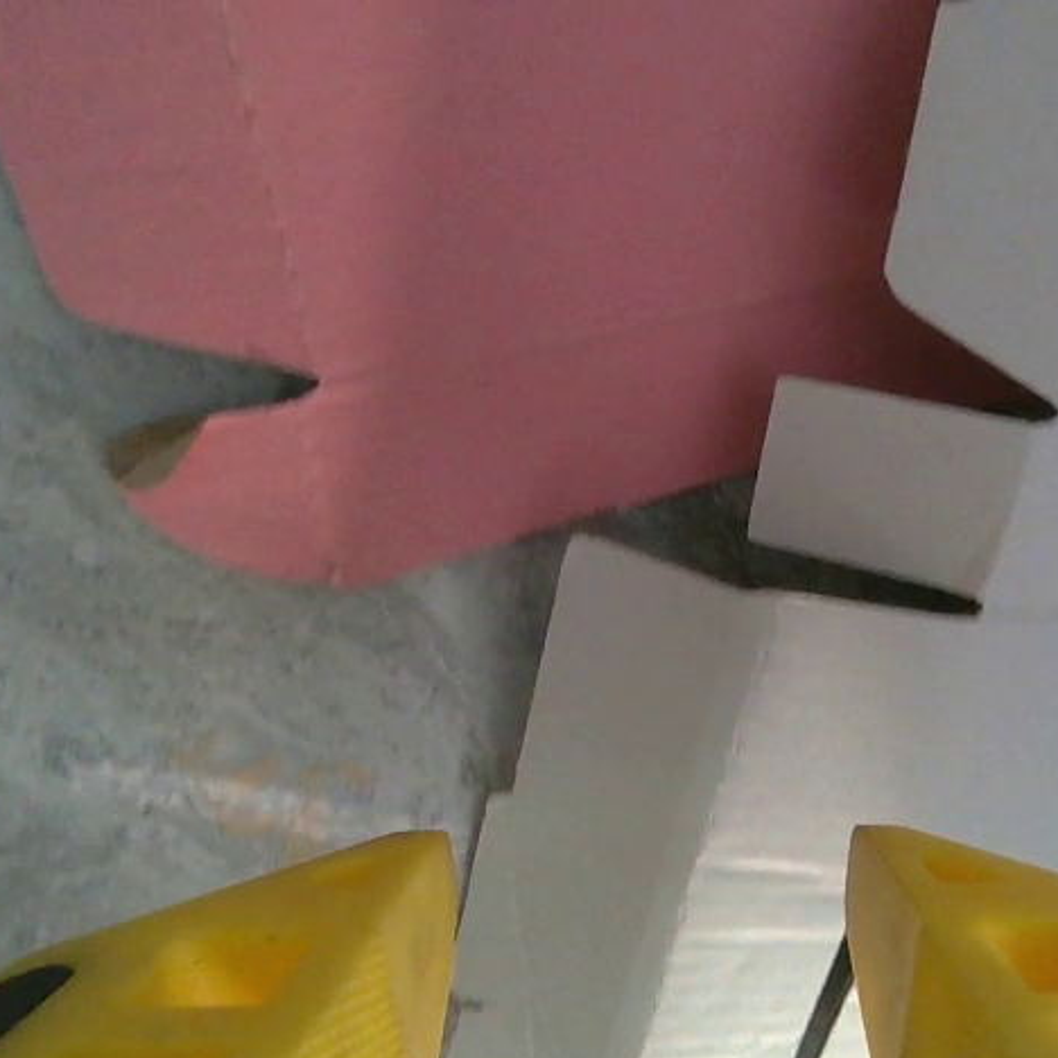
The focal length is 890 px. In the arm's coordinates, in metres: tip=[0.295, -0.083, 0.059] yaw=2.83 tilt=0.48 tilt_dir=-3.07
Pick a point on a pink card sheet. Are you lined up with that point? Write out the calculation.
Pink card sheet: pixel (534, 249)
Going straight down, the gripper lands at: (518, 709)
Error right in the image ≈ 0.004 m
Error up in the image ≈ 0.064 m
Image right, in the arm's axes = (cos(yaw), sin(yaw)) = (cos(2.83), sin(2.83)) = (-0.952, 0.307)
Image up, in the arm's axes = (-sin(yaw), cos(yaw)) = (-0.307, -0.952)
Move = error right · image right + error up · image up = 0.004 · (-0.952, 0.307) + 0.064 · (-0.307, -0.952) = (-0.023, -0.060) m
Goal = tip + move = (0.295, -0.083) + (-0.023, -0.060) = (0.272, -0.143) m
Distance to move = √((-0.023)² + (-0.060)²) = 0.064 m
Lined up (within 0.02 m)? 0.064 ≥ 0.02, so no
